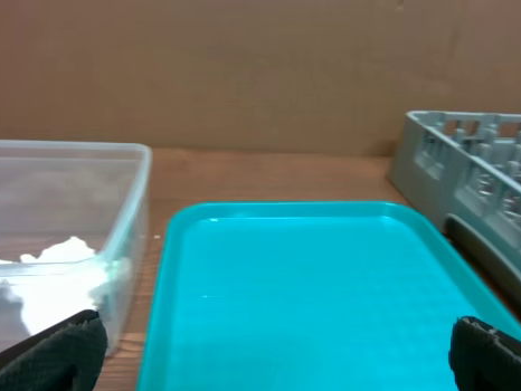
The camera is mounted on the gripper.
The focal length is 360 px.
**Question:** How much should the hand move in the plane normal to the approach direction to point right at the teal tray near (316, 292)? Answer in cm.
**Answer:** 3.5 cm right, 15.2 cm down

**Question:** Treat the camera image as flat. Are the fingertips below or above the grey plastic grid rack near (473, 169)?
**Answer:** below

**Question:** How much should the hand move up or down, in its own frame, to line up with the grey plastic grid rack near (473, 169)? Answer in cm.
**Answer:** 7.0 cm down

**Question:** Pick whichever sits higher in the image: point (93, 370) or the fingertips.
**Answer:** the fingertips

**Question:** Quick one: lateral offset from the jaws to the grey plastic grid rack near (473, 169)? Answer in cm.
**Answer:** 21.3 cm right

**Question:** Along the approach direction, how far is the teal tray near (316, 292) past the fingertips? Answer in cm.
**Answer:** ~19.7 cm

